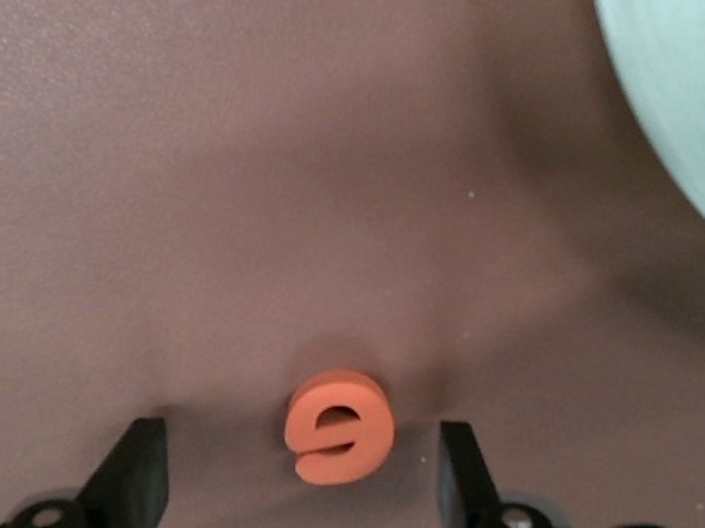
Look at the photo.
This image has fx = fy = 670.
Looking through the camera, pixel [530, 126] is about 149 millimeters away.
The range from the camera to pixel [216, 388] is 162 millimeters.
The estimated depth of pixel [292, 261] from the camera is 155 millimeters.
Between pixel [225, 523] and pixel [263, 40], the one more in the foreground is pixel [263, 40].
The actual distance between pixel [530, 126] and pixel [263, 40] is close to 63 millimeters.
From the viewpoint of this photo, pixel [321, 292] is 157 millimeters away.
